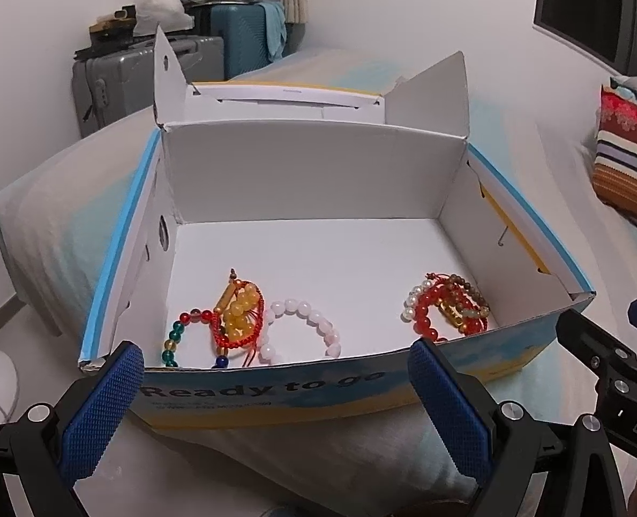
Give the depth of the open cardboard box located at (384, 393) relative to the camera.
(A) 19.0 centimeters
(B) 12.3 centimeters
(C) 8.0 centimeters
(A) 19.0 centimeters

Where along the depth axis is the surface at (458, 445), counting from the camera?
(A) 3.3 centimeters
(B) 4.9 centimeters
(C) 7.3 centimeters
(D) 10.8 centimeters
(C) 7.3 centimeters

Does the surface at (21, 355) appear closer to the camera than the surface at (282, 142) in this picture?
(A) No
(B) Yes
(A) No

Which has the larger depth value, the surface at (82, 165) or the surface at (547, 151)?
(A) the surface at (82, 165)
(B) the surface at (547, 151)
(B) the surface at (547, 151)

How long would a straight line from the surface at (282, 142) to the open cardboard box located at (384, 393) be?
(A) 52.0 centimeters
(B) 23.7 centimeters
(B) 23.7 centimeters

